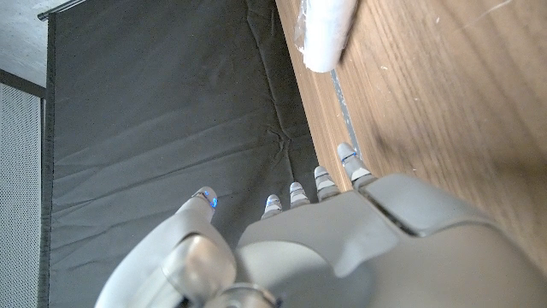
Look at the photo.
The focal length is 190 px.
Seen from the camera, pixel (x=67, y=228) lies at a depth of 57.3 cm.
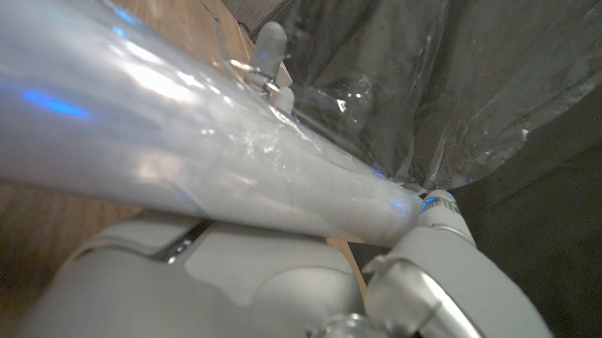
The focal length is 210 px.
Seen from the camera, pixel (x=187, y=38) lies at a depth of 27.8 cm.
